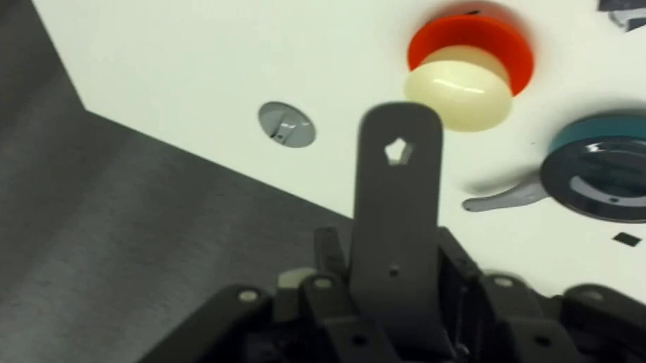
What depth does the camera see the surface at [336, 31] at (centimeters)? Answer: about 46.0 cm
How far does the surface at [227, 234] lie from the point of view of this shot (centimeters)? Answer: about 114.4 cm
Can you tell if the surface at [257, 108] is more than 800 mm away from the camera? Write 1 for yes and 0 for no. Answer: 0
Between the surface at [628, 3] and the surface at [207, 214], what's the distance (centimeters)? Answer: about 96.0 cm
